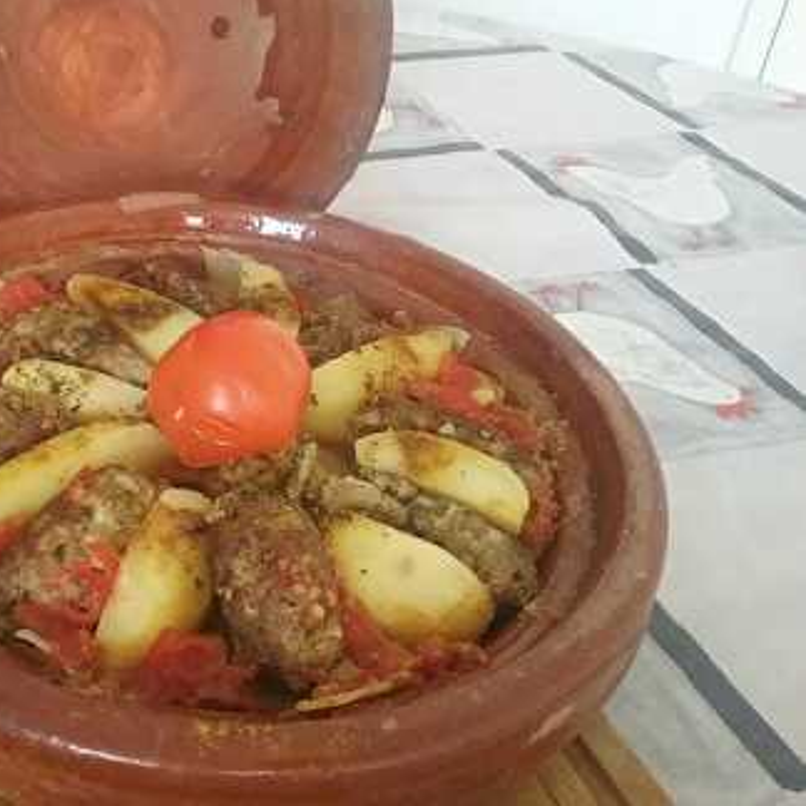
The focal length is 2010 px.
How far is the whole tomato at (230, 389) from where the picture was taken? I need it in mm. It's about 626 millimeters away.
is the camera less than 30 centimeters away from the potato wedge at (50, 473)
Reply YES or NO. NO
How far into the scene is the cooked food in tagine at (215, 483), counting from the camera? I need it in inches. Roughly 25.1 inches.
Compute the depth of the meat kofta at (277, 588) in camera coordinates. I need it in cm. Its depth is about 58.1 centimeters.
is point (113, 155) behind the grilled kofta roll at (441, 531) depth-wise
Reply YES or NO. YES
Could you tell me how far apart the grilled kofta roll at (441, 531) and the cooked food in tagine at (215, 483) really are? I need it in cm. It's about 7.3 centimeters.
